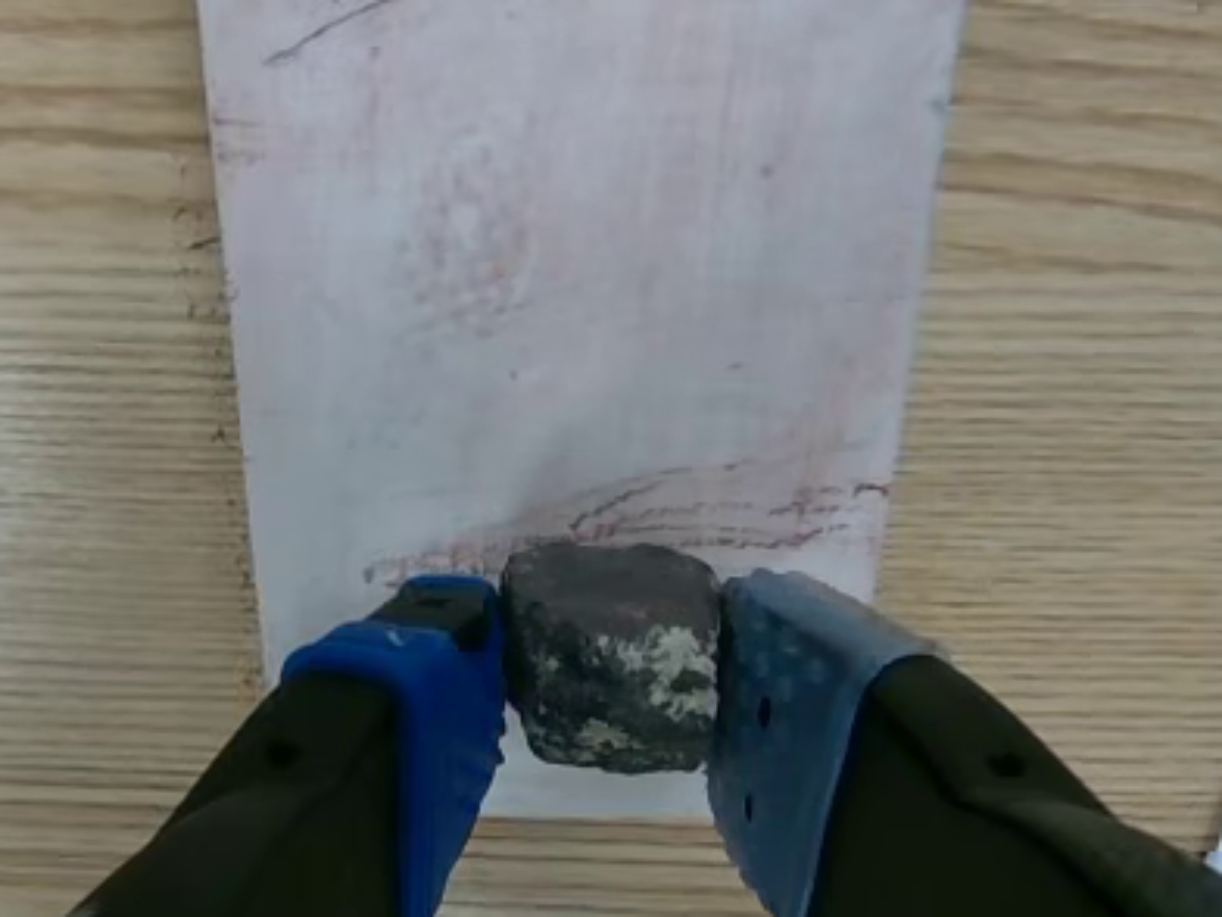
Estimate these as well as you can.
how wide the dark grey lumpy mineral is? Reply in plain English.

Width-wise, the dark grey lumpy mineral comes in at 22 millimeters.

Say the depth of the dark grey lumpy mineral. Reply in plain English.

The range from the camera to the dark grey lumpy mineral is 126 millimeters.

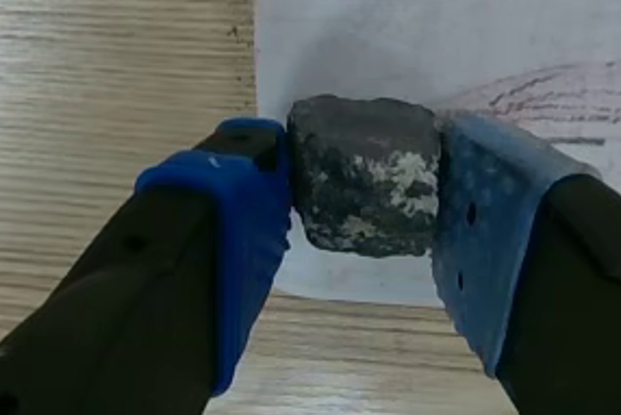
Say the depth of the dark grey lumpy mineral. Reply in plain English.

The range from the camera to the dark grey lumpy mineral is 125 millimeters.

